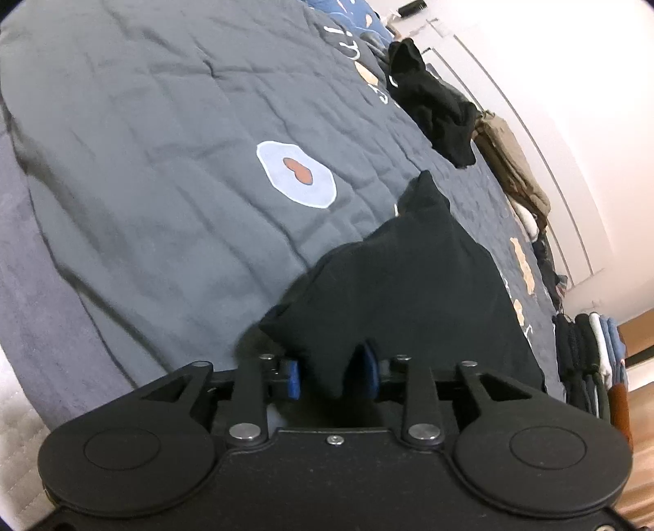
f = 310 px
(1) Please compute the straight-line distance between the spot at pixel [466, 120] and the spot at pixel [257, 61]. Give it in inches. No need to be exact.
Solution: 20 in
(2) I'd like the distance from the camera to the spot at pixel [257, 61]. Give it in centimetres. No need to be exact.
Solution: 25 cm
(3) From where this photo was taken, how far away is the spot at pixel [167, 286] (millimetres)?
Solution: 120 mm
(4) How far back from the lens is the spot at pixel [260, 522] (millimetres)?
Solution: 37 mm
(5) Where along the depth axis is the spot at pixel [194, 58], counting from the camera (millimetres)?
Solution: 185 mm
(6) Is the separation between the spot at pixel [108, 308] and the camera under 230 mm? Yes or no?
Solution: yes
